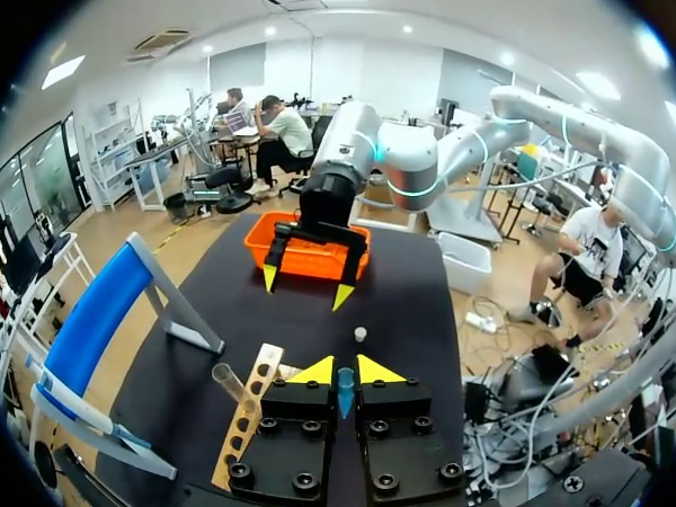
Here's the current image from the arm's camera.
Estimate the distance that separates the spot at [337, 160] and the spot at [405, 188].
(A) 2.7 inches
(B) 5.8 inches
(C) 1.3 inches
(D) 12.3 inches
B
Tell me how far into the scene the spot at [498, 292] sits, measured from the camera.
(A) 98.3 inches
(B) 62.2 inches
B
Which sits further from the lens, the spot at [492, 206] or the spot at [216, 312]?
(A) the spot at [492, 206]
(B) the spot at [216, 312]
A
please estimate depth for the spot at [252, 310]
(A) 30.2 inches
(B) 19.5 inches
B
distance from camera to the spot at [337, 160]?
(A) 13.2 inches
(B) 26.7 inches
A
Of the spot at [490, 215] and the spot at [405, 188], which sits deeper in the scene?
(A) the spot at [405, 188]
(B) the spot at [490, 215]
B
